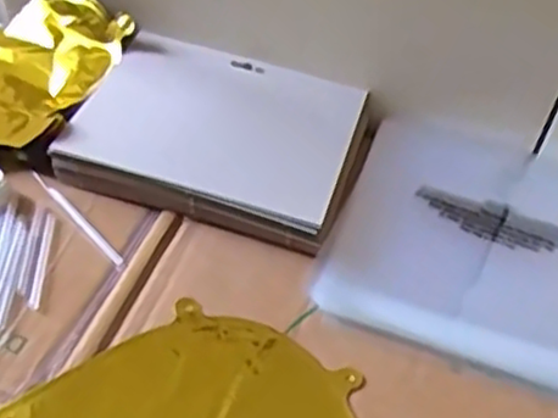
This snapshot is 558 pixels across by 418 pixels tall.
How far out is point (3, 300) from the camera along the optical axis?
498 millimetres

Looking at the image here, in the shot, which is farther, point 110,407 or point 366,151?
point 366,151

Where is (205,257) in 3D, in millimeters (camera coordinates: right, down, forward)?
(-50, 33, 552)

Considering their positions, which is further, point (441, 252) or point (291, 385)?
point (441, 252)

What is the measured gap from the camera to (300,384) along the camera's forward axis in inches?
19.06

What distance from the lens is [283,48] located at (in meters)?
0.829

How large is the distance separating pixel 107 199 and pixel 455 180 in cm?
26.1

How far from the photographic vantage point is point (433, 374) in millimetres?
506

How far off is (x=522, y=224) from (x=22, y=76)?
0.422m

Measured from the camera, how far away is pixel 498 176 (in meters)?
0.647

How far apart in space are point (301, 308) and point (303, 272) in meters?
0.032

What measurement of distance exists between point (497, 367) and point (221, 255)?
0.192m

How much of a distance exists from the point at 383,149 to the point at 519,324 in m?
0.179

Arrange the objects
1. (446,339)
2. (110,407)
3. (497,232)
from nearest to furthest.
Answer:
(110,407) → (446,339) → (497,232)

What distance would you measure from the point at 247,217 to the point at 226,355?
103 mm

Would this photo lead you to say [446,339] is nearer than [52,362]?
No

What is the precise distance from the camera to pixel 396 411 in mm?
481

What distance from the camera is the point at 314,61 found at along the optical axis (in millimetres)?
844

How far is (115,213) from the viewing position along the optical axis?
574 millimetres

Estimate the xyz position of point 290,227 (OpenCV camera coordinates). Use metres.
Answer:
(0.008, 0.012, 0.554)

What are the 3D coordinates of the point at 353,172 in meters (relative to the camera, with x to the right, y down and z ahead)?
(0.056, -0.027, 0.620)

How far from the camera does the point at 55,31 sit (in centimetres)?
69.9

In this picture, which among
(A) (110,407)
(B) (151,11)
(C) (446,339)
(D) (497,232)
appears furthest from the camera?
(B) (151,11)
